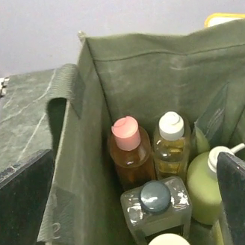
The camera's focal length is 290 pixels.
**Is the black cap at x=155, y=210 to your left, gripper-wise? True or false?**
false

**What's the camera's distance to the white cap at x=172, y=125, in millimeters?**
358 mm

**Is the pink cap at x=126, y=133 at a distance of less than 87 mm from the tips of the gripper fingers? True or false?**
false

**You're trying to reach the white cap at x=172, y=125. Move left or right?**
right

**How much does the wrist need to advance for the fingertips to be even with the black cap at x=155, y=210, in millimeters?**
44 mm

